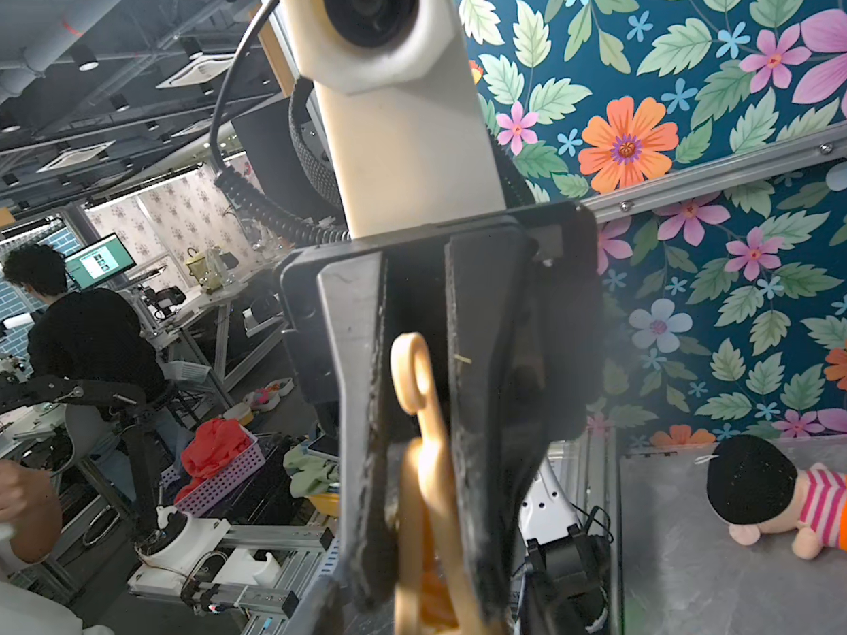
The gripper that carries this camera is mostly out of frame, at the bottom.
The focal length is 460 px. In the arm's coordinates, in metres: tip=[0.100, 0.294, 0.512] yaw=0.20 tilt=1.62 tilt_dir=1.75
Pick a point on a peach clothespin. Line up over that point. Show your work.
Peach clothespin: at (422, 491)
Going straight down, the gripper lands at: (421, 597)
Error right in the picture ≈ 0.008 m
Error up in the picture ≈ 0.001 m
Picture right, in the arm's axes = (cos(yaw), sin(yaw)) = (cos(0.20), sin(0.20)) = (0.980, 0.199)
Picture up, in the arm's axes = (-sin(yaw), cos(yaw)) = (-0.199, 0.980)
Move = error right × picture right + error up × picture up = 0.008 × (0.980, 0.199) + 0.001 × (-0.199, 0.980) = (0.008, 0.003) m
Goal = tip + move = (0.100, 0.294) + (0.008, 0.003) = (0.108, 0.297) m
Distance to move = √(0.008² + 0.003²) = 0.009 m
Lined up before moving (within 0.02 m)? 0.009 < 0.02, so yes
